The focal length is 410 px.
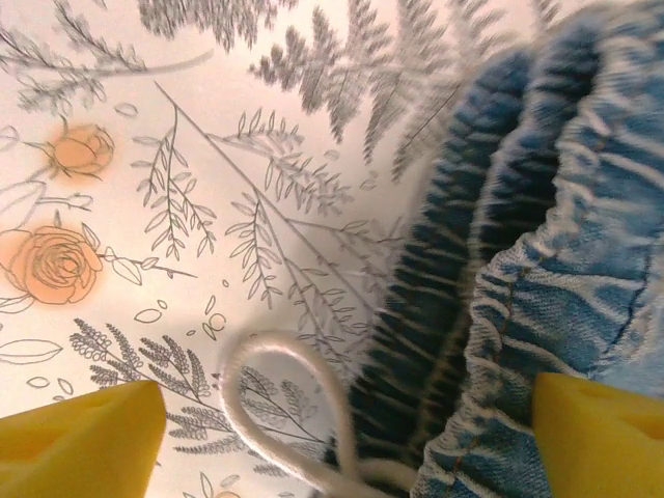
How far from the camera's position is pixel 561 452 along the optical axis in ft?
0.266

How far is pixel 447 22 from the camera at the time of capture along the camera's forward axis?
0.489 feet

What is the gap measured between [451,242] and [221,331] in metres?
0.087

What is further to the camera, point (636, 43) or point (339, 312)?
point (339, 312)

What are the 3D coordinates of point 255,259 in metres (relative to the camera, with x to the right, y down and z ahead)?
(-0.028, 0.004, 0.143)

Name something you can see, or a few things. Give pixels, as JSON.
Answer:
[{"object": "gathered waistband", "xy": [488, 259]}]

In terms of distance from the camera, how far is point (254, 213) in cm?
14.3

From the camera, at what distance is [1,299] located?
5.25 inches

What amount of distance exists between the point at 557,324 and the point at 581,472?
0.102 feet

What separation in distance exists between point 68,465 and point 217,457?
8.9cm

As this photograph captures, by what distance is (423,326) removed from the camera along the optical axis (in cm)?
14.0

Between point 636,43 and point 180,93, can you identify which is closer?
point 636,43

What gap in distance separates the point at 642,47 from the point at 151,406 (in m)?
0.143

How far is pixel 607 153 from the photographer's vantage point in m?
0.094

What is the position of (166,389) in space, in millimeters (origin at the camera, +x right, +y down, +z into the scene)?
(-59, 49, 141)

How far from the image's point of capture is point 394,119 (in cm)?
14.8

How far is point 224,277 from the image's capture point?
142 mm
